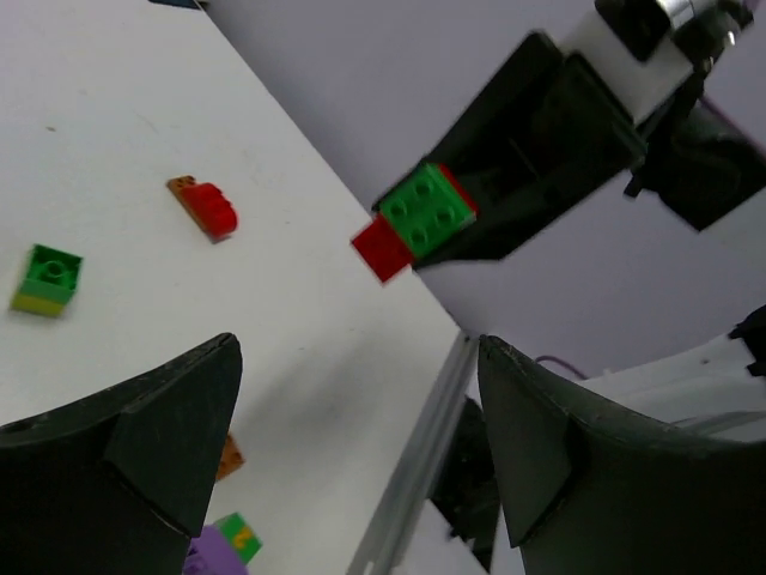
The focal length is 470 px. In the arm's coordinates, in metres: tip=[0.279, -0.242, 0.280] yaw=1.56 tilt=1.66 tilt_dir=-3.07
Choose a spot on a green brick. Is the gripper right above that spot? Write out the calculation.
Green brick: at (426, 210)
Spot straight below the gripper: (72, 549)
Gap right in the image ≈ 0.030 m
Gap up in the image ≈ 0.093 m
Image right, in the arm's axes = (cos(yaw), sin(yaw)) = (cos(1.56), sin(1.56)) = (0.011, 1.000)
Image up, in the arm's axes = (-sin(yaw), cos(yaw)) = (-1.000, 0.011)
Move = gap right · image right + gap up · image up = 0.030 · (0.011, 1.000) + 0.093 · (-1.000, 0.011) = (-0.093, 0.031) m
New position = tip + move = (0.279, -0.242) + (-0.093, 0.031) = (0.186, -0.211) m
Length of the move = √((-0.093)² + 0.031²) = 0.098 m
Lined up (within 0.02 m)? 0.098 ≥ 0.02, so no
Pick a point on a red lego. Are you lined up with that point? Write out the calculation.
Red lego: at (378, 244)
Spot straight below the gripper: (72, 549)
Gap right in the image ≈ 0.032 m
Gap up in the image ≈ 0.102 m
Image right, in the arm's axes = (cos(yaw), sin(yaw)) = (cos(1.56), sin(1.56)) = (0.011, 1.000)
Image up, in the arm's axes = (-sin(yaw), cos(yaw)) = (-1.000, 0.011)
Move = gap right · image right + gap up · image up = 0.032 · (0.011, 1.000) + 0.102 · (-1.000, 0.011) = (-0.102, 0.033) m
New position = tip + move = (0.279, -0.242) + (-0.102, 0.033) = (0.177, -0.209) m
Length of the move = √((-0.102)² + 0.033²) = 0.107 m
Lined up (within 0.02 m)? 0.107 ≥ 0.02, so no
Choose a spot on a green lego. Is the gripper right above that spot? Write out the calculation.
Green lego: at (232, 526)
Spot straight below the gripper: (72, 549)
Gap right in the image ≈ 0.091 m
Gap up in the image ≈ 0.030 m
Image right, in the arm's axes = (cos(yaw), sin(yaw)) = (cos(1.56), sin(1.56)) = (0.011, 1.000)
Image up, in the arm's axes = (-sin(yaw), cos(yaw)) = (-1.000, 0.011)
Move = gap right · image right + gap up · image up = 0.091 · (0.011, 1.000) + 0.030 · (-1.000, 0.011) = (-0.029, 0.091) m
New position = tip + move = (0.279, -0.242) + (-0.029, 0.091) = (0.250, -0.151) m
Length of the move = √((-0.029)² + 0.091²) = 0.096 m
Lined up (within 0.02 m)? 0.096 ≥ 0.02, so no
